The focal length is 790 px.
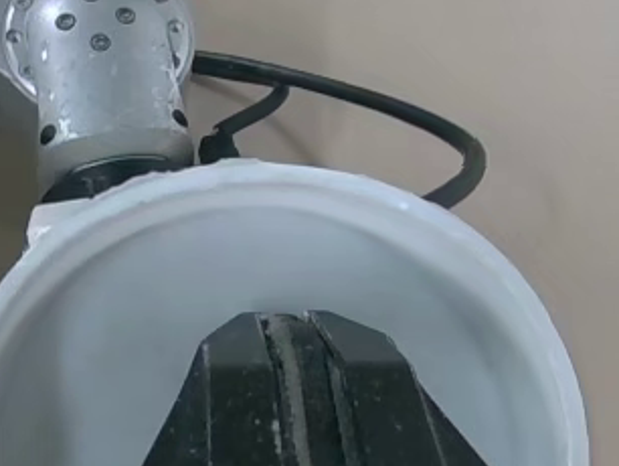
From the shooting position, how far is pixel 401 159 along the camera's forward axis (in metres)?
0.288

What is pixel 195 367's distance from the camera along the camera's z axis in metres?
0.075

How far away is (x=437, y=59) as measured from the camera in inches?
12.51

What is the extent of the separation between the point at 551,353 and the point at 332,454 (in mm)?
39

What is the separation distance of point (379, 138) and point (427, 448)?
0.759 ft

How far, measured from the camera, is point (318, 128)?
0.948 feet

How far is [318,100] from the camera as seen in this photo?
0.297m

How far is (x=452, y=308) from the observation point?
0.099m

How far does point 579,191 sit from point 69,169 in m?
0.185

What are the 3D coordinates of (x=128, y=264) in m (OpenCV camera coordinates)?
(-0.022, 0.004, 0.096)

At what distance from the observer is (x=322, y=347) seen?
7.7 cm

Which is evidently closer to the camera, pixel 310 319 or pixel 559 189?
pixel 310 319

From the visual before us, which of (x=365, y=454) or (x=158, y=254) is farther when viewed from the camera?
(x=158, y=254)

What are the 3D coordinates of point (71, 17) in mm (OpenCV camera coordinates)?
(-63, -57, 208)

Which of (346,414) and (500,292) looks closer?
(346,414)

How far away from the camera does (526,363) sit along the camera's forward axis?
95 millimetres
